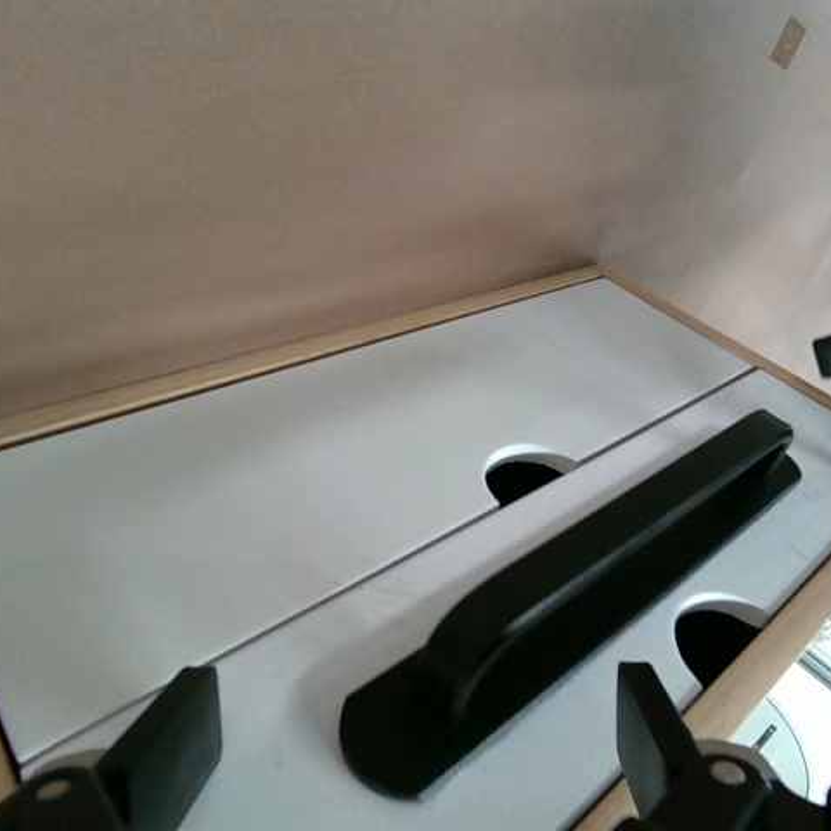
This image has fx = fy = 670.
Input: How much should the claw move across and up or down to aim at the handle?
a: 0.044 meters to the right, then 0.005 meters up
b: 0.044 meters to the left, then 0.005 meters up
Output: a
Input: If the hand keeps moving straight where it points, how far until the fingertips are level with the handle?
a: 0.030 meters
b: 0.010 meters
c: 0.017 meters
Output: a
